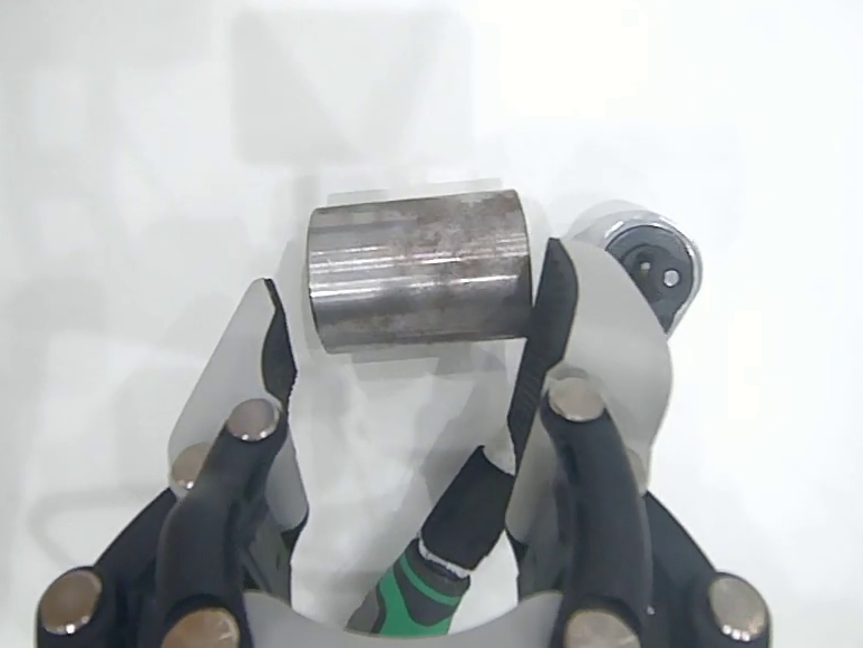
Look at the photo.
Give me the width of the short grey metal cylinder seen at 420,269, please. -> About 3.4 cm.
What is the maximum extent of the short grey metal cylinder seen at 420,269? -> About 5.0 cm.
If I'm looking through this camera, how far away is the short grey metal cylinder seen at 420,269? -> About 12.3 cm.
